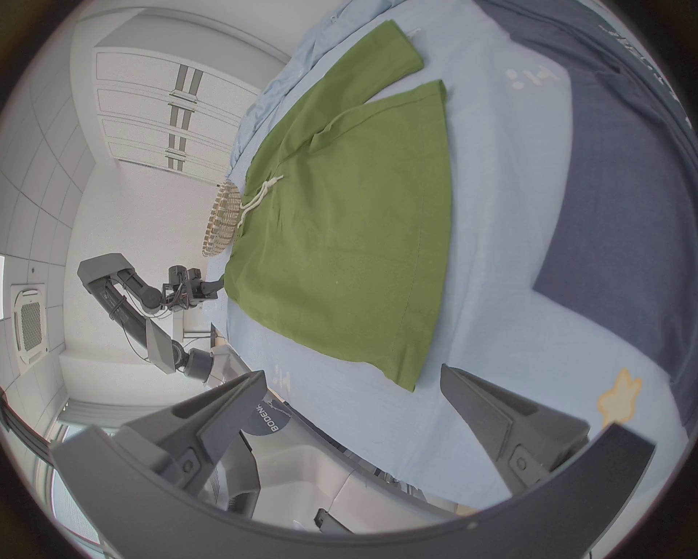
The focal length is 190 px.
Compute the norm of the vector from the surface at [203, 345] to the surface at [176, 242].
178.4 cm.
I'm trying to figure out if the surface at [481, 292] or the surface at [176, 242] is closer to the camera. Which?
The surface at [481, 292].
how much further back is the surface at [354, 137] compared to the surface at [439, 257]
6.7 cm.
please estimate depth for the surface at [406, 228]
13.4 cm.
